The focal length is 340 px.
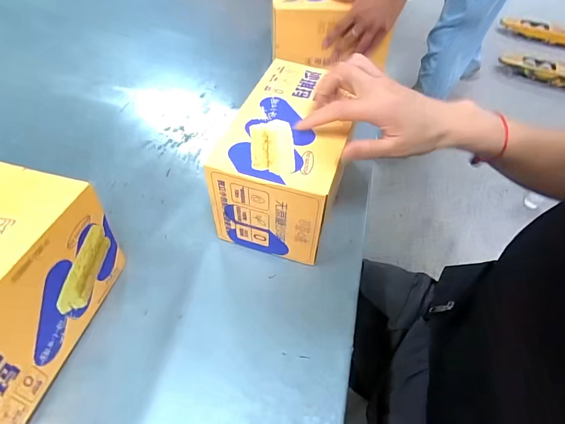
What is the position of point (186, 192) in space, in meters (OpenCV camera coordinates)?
(-0.135, -0.028, 0.488)

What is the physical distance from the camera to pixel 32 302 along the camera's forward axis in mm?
284

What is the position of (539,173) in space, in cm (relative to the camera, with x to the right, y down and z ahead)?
(30.2, -4.5, 39.0)

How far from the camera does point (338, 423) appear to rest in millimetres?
316

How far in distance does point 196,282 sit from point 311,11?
482 millimetres

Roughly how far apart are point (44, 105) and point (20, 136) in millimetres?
77

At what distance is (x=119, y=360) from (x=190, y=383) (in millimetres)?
75

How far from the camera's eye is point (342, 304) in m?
0.39

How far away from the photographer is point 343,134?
374 mm

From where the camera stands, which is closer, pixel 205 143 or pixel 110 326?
pixel 110 326

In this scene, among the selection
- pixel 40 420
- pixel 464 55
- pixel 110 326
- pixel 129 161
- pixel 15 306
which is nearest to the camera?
pixel 15 306

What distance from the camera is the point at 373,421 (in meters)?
0.42

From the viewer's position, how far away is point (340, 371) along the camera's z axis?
0.34m

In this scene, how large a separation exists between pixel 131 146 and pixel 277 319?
13.86 inches

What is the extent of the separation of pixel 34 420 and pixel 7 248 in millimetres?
162

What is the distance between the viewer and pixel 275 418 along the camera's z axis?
31.9 cm

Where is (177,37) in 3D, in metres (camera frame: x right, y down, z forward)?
(-0.236, -0.395, 0.786)

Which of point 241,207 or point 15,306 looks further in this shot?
point 241,207

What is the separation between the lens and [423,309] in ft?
1.55

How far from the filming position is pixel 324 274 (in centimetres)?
41.0

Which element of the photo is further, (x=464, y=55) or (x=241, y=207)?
(x=464, y=55)

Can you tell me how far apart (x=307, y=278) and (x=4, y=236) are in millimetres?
286

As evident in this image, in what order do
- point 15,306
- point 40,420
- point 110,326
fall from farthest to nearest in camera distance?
point 110,326 > point 40,420 > point 15,306
